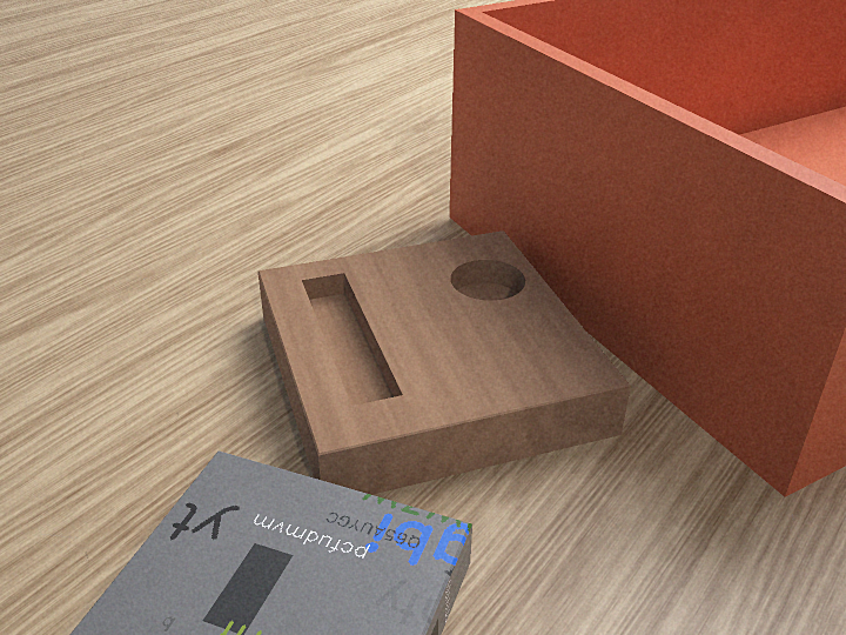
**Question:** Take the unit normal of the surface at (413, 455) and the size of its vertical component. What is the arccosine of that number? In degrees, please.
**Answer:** 90 deg

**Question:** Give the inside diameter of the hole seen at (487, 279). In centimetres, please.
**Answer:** 2.8 cm

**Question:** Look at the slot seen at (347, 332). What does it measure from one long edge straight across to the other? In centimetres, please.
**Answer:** 1.6 cm

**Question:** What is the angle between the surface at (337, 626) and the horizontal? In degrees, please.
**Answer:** 0 deg

